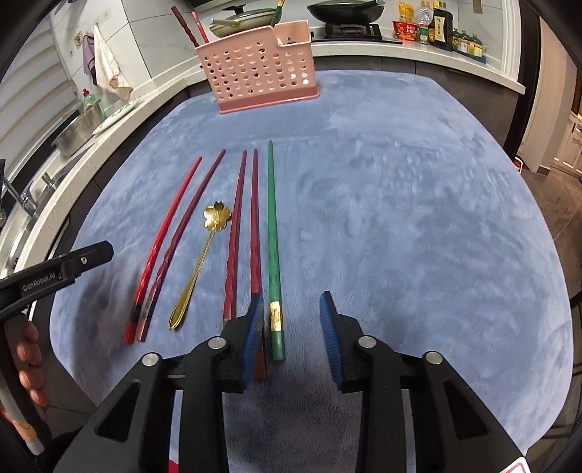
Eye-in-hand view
The green chopstick at (272, 233) sits 181 mm from the camera.
In the depth comparison of the dark red chopstick at (254, 226) and the surface at (414, 100), the closer one is the dark red chopstick at (254, 226).
The direct distance between the surface at (411, 209) and the green chopstick at (272, 233) works out to 118 mm.
